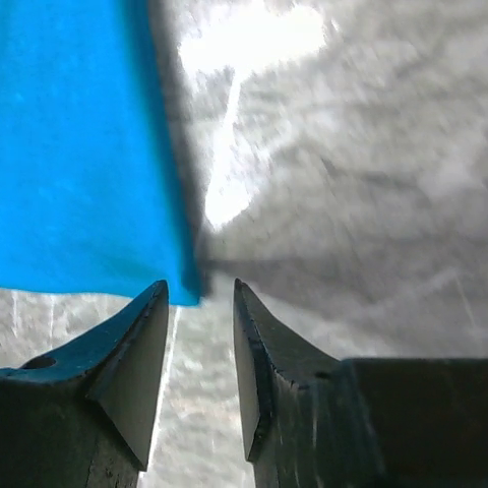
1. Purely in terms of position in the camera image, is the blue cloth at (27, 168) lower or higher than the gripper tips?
The blue cloth at (27, 168) is higher in the camera image.
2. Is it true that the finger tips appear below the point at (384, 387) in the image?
No.
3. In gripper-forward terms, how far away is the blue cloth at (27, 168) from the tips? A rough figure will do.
Still 6cm.
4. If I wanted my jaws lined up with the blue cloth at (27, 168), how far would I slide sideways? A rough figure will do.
About 8cm left.
